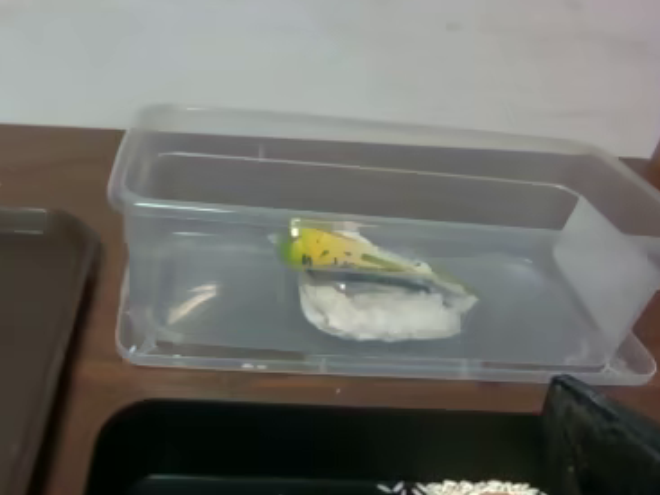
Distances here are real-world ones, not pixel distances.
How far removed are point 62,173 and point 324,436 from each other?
0.341 metres

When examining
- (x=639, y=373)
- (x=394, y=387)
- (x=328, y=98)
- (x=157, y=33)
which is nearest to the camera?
(x=394, y=387)

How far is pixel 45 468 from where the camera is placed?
25.6cm

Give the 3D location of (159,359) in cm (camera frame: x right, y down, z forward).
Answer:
(-9.7, 6.3, 32.2)

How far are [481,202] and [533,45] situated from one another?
0.261 metres

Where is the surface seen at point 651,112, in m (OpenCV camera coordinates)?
(0.344, -0.148, 0.683)

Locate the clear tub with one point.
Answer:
[207,206]

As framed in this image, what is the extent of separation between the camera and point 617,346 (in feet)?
1.255

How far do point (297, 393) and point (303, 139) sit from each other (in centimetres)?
17.1

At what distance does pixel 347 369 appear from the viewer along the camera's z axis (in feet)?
1.133

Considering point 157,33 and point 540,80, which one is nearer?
point 157,33

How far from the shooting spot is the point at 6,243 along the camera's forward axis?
0.384m

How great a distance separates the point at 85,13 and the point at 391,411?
1.491 feet

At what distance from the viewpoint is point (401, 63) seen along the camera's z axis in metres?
0.596

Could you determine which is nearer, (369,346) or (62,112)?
(369,346)

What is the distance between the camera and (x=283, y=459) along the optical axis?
27.4cm

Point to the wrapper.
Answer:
(333, 251)

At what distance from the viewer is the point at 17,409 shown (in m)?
0.277

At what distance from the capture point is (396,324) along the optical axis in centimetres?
36.2

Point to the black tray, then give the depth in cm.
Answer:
(263,456), 27.1 cm
